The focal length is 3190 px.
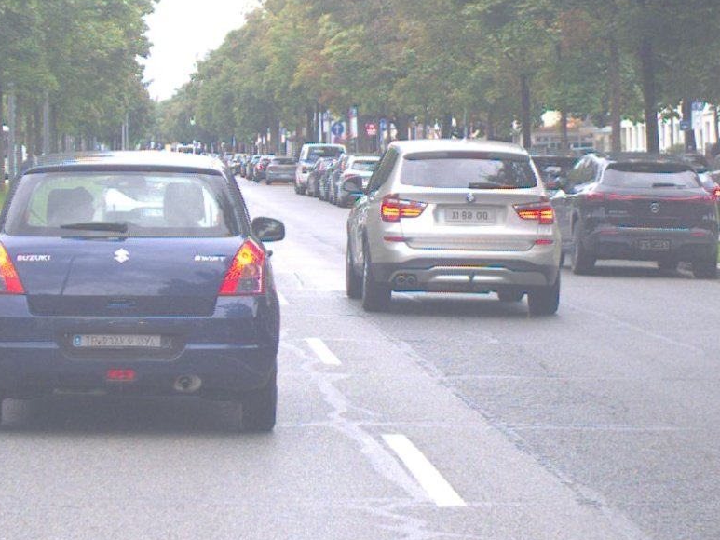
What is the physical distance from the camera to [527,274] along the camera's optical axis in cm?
2906

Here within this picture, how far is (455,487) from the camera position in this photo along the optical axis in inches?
569

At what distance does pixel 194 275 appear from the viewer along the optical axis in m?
16.0

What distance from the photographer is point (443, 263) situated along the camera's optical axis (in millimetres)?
29088

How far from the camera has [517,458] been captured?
16.0 meters

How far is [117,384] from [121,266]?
0.60m

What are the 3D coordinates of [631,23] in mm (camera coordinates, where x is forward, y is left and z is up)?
(53089, -4487, 4064)

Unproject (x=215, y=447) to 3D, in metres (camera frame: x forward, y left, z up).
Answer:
(16.26, 0.73, -0.90)

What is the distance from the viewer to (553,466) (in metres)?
15.5

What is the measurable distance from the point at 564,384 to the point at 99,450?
568 centimetres

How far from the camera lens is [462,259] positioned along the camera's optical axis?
29081 mm

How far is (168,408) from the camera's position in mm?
16849

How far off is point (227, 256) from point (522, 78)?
6174cm

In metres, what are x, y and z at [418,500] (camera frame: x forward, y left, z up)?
(13.78, -0.25, -0.98)

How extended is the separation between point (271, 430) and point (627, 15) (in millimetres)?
42572

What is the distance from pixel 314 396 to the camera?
19.8 metres

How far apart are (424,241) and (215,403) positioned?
517 inches

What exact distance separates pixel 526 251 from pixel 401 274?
4.10 feet
